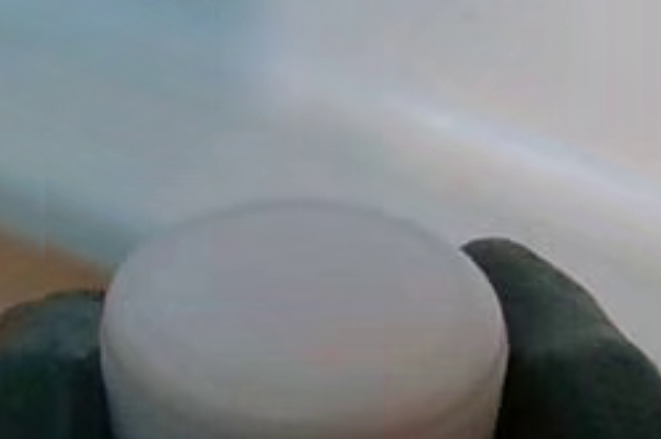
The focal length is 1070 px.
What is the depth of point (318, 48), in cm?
15.3
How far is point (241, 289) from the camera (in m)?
0.077
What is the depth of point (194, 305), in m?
0.075
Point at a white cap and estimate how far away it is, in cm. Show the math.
Position in the image: (305, 353)
Opposite edges: (112, 412), (495, 412)
Apparent span = 495 - 112 = 383 px
Physical span ≈ 2.5 cm
Depth = focal length * physical span / apparent span = 1070 * 2.5 / 383 = 7.0 cm
